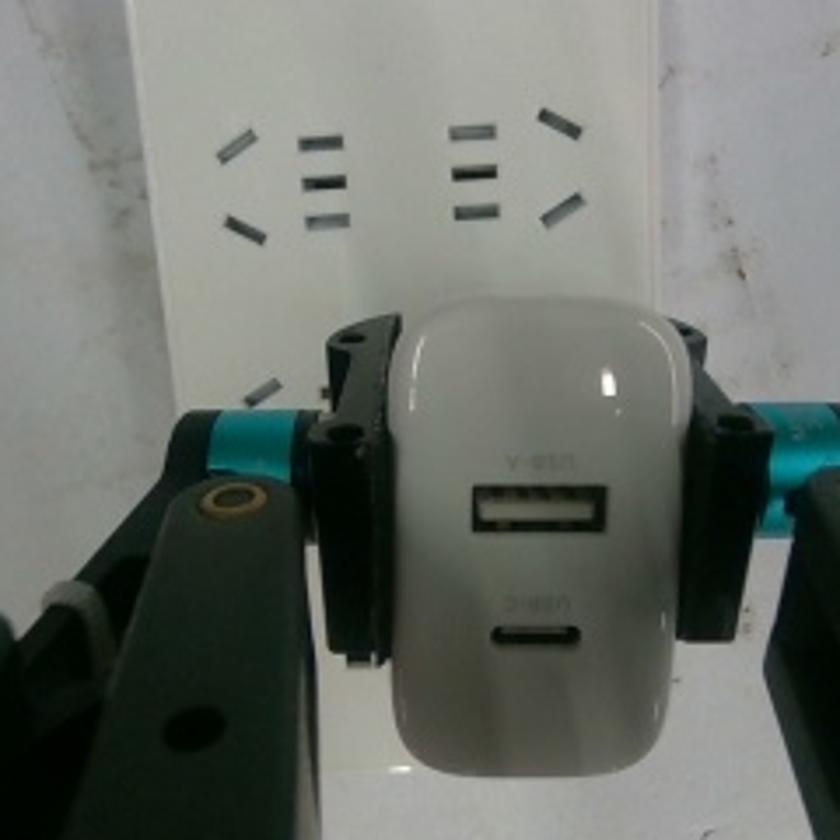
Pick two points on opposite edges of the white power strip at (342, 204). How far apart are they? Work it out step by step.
True size ≈ 8.4 cm
Edges: (152, 204), (656, 204)
Size in the image = 656 − 152 = 504 px
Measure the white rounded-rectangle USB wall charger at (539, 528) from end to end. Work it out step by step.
True size ≈ 6.0 cm
Edges: (539, 299), (539, 775)
Size in the image = 775 − 299 = 476 px
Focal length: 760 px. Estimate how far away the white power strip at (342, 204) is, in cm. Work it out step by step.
Depth = focal length × true size ÷ size in the image = 760 × 8.4 ÷ 504 = 12.7 cm
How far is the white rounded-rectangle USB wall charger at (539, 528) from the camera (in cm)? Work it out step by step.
Depth = focal length × true size ÷ size in the image = 760 × 6.0 ÷ 476 = 9.6 cm
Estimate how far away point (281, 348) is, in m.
0.132
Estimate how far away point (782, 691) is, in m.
0.080
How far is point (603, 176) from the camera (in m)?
0.123
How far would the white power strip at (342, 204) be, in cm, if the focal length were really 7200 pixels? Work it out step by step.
Depth = focal length × true size ÷ size in the image = 7200 × 8.4 ÷ 504 = 120.0 cm
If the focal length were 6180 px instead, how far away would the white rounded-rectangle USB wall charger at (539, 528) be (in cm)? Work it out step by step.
Depth = focal length × true size ÷ size in the image = 6180 × 6.0 ÷ 476 = 77.9 cm
